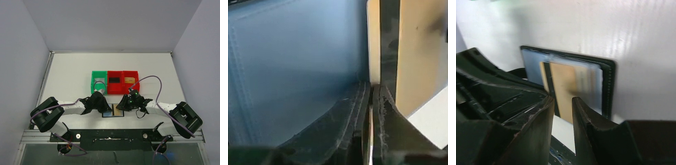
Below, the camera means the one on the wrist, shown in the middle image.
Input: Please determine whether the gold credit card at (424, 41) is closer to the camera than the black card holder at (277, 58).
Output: no
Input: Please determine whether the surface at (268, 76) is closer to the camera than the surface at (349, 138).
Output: no
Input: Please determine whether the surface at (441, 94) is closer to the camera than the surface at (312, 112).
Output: no
